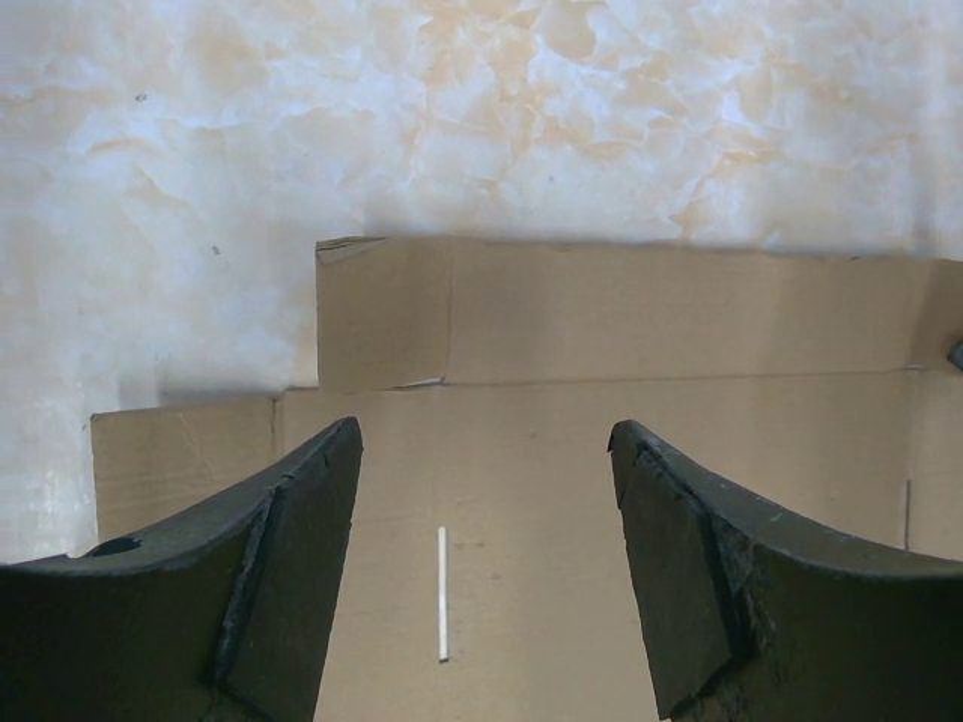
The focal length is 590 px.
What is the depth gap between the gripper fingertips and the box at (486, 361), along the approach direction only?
That'd be 0.078 m.
